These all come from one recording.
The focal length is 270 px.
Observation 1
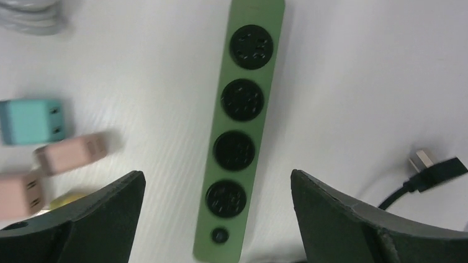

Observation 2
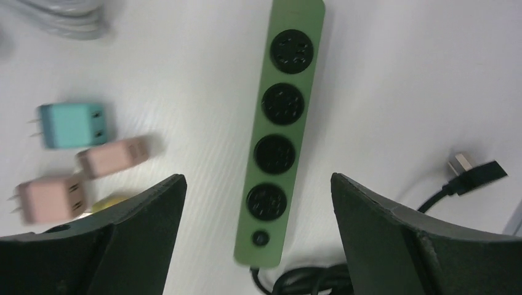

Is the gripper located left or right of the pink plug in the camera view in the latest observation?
Right
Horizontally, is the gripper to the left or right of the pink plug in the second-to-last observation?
Right
